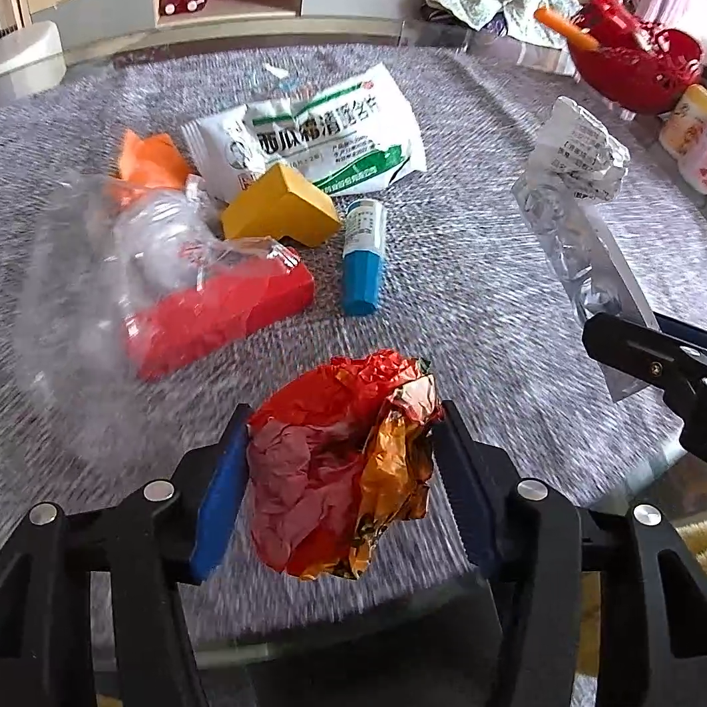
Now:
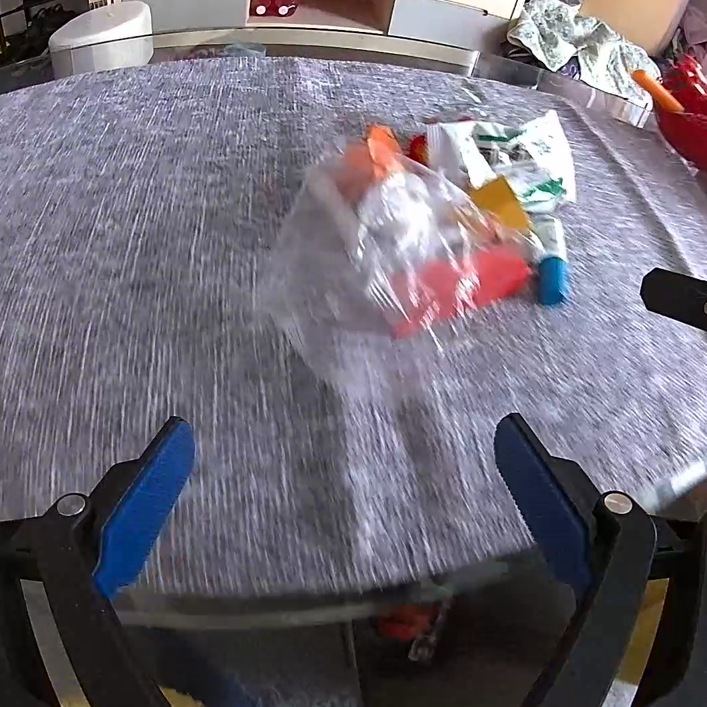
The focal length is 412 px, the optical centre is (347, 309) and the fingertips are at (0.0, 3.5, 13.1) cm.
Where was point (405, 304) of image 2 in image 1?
[144, 346]
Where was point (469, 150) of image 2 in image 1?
[242, 142]
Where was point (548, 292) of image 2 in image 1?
[349, 300]
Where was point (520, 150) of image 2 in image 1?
[317, 124]
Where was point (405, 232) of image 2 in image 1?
[147, 262]
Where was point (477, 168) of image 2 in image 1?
[253, 160]
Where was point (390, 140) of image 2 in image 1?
[165, 149]
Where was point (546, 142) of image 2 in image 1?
[363, 106]
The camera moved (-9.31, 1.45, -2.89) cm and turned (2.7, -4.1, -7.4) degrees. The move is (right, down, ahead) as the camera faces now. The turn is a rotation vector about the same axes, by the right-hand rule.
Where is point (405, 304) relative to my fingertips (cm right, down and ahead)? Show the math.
Same point in image 1: (144, 346)
Lens distortion: large, but it has little effect on this depth
Corrected for the turn = (144, 346) rotated by (-2.7, 4.1, 7.4) degrees = (175, 340)
Parallax in x = 175 − 405 = -230 px
Pixels from centre = 175 − 347 = -172 px
Depth = (focal length × move right − pixels from centre × move ahead) / parallax = (412 × (-9.31) − (-172) × (-2.89)) / (-230) = (-3835.72 − 497.08) / (-230) = -4332.8 / (-230) = 18.8 cm
Right of the camera = (x − centre x) × depth / focal length = (405 − 347) × 18.8 / 412 = 2.6 cm
Down from the camera = (y − centre y) × depth / focal length = (304 − 309) × 18.8 / 412 = -0.2 cm
From the fingertips = (right, down, depth) − fingertips = (2.6, -0.2, 18.8) − (0.0, 3.5, 13.1) = (2.6, -3.7, 5.7) cm
Is that point where the fingertips would close? no
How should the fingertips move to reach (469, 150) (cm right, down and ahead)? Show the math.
Same point in image 1: (242, 142)
Lens distortion: too large to triangulate
Depth ≈ 20.8 cm
Right of the camera ≈ 6.7 cm
Down from the camera ≈ -8.8 cm
From the fingertips = (right, down, depth) − fingertips = (6.7, -8.8, 20.8) − (0.0, 3.5, 13.1) = (6.7, -12.3, 7.7) cm
Is that point where the fingertips would close? no
